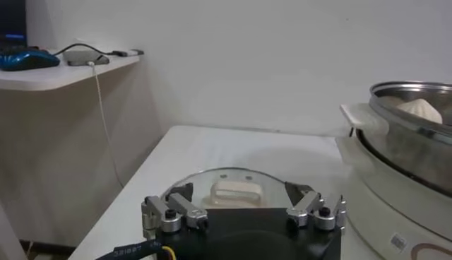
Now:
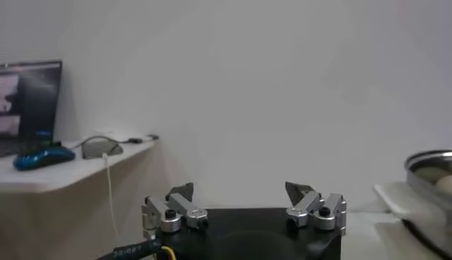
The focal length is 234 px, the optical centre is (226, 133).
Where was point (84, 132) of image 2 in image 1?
[62, 40]
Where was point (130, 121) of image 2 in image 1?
[112, 32]
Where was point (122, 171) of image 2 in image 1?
[107, 85]
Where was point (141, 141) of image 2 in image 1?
[126, 55]
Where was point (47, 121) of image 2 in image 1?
[17, 22]
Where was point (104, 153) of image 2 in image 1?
[90, 61]
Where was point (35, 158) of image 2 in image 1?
[17, 58]
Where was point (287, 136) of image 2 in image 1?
[273, 60]
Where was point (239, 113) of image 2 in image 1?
[228, 33]
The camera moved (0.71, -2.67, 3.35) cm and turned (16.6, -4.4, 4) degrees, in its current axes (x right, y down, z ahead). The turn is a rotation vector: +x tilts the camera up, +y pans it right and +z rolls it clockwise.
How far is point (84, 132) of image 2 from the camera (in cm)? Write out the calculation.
In image 1: (62, 40)
Lens distortion: small
With the camera's turn undone = (62, 40) rotated by (-16.6, 4.4, -4) degrees = (93, 124)
Disparity in x = 93 − 84 = 9 px, too small to triangulate
Depth ≈ 74.7 cm
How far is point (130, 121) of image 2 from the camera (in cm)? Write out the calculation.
In image 1: (112, 32)
Lens distortion: small
With the camera's turn undone = (112, 32) rotated by (-16.6, 4.4, -4) degrees = (137, 114)
Disparity in x = 137 − 130 = 7 px, too small to triangulate
Depth ≈ 71.3 cm
